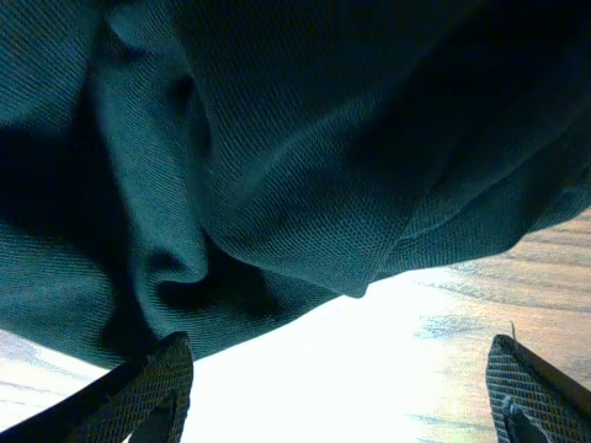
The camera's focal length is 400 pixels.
**Is my end effector aligned on the black fabric at 227,158 inside 0.03 metres?
[1] Yes [2] No**
2

**Give the depth of the black fabric at 227,158 relative to the camera.
[1] 0.034 metres [2] 0.075 metres**
2

